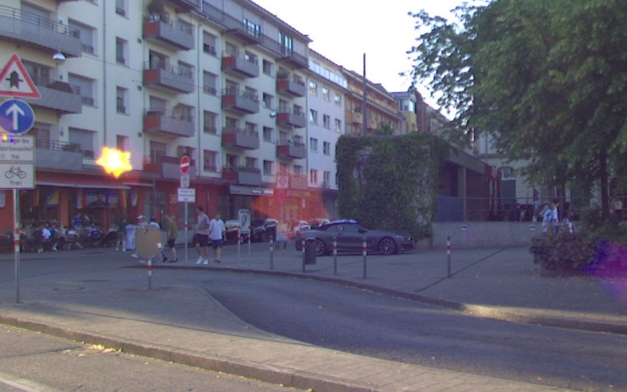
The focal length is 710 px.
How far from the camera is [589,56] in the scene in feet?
48.5

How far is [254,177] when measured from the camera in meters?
55.9

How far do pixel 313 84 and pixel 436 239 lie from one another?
4463 cm

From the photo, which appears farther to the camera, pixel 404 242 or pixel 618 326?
pixel 404 242

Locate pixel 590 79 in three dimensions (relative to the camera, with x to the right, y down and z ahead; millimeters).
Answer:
(5794, -2385, 14608)

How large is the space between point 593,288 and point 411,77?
68.0ft

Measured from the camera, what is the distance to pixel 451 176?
132ft

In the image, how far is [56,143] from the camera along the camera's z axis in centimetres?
3736

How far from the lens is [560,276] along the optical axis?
50.7 ft

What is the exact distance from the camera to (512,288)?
13853 mm

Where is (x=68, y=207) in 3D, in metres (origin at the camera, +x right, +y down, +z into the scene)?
(-13.09, 0.62, 39.41)

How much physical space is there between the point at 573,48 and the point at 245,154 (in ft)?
146

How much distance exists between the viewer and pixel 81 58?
39.4m

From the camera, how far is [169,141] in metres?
47.6

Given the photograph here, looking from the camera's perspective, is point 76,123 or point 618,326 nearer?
point 618,326

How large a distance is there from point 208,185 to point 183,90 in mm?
7183

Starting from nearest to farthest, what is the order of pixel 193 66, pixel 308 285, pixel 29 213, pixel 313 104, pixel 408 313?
pixel 408 313 → pixel 308 285 → pixel 29 213 → pixel 193 66 → pixel 313 104

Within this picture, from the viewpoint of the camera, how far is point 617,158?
552 inches

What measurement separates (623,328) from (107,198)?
1388 inches

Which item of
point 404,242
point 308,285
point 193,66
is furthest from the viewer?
point 193,66

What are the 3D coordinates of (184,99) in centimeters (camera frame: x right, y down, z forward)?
(-866, -636, 4934)

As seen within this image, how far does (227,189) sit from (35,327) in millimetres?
44421
